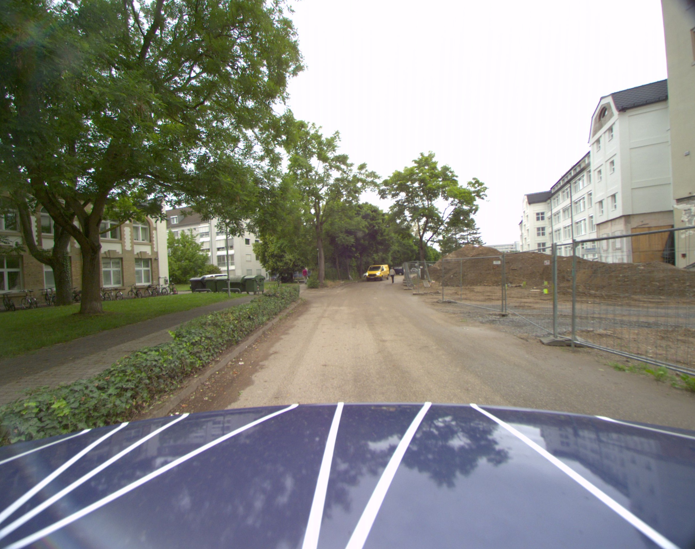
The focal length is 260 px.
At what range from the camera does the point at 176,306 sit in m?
12.4

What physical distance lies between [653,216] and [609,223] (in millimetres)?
4067

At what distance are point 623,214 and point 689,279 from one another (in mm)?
23520

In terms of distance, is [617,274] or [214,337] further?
[617,274]

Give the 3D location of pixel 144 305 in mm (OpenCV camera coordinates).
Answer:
(-10632, 1627, 13242)

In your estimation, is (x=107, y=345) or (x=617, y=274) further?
(x=617, y=274)

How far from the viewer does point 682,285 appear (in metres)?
11.0

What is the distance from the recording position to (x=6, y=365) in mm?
4645

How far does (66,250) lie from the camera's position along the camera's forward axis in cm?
1307

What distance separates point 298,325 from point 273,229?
309 cm

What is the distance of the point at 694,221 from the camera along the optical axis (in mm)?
17882

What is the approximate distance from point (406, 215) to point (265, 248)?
72.9 feet

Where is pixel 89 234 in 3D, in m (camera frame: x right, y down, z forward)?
(-8.72, -1.35, 8.49)

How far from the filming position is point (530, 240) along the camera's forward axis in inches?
2729

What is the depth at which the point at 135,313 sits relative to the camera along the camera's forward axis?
10.9 m

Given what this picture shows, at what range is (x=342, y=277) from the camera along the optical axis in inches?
1318

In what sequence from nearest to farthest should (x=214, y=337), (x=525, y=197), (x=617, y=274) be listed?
(x=214, y=337)
(x=617, y=274)
(x=525, y=197)

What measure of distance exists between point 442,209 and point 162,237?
2612cm

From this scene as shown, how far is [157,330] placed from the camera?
7.14m

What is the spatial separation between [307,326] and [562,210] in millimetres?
69959

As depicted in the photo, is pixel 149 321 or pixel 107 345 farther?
pixel 149 321

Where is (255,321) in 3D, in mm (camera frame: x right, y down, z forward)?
(-2348, 1193, 6509)

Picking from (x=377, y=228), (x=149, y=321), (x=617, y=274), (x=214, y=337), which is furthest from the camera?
(x=377, y=228)
